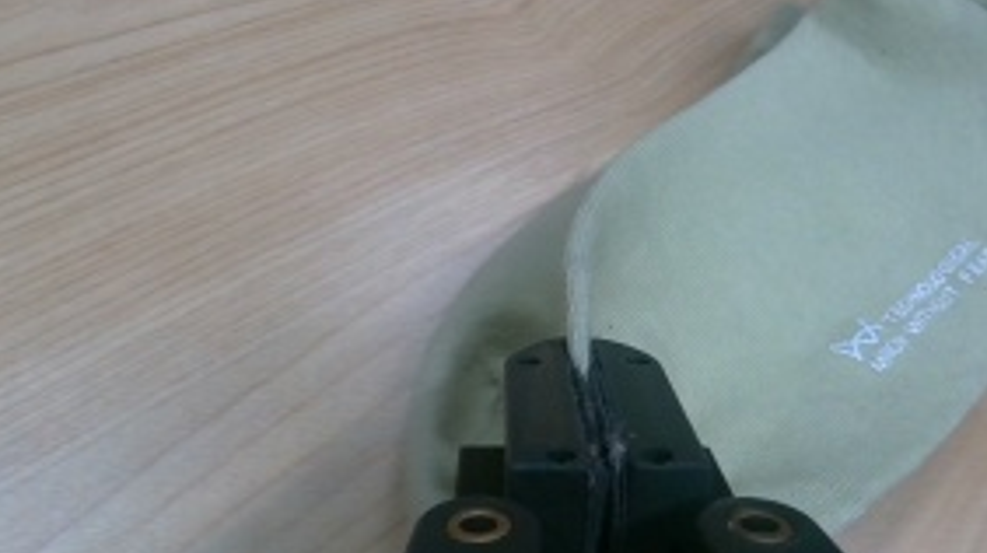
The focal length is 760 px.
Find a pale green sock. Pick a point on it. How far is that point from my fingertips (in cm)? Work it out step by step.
Where the fingertips would meet: at (569, 432), depth ≈ 11.4 cm
Pale green sock: at (845, 239), depth ≈ 16.3 cm
Ahead = object depth − fingertip depth = 16.3 − 11.4 = 4.9 cm
Right of the fingertips ≈ 6.4 cm
Down from the fingertips ≈ -3.8 cm
Total distance = √(ahead² + right² + down²) = √(4.9² + 6.4² + (-3.8)²) = 8.9 cm
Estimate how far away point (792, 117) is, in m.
0.166
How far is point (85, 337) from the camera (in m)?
0.137
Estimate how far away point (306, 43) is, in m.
0.177
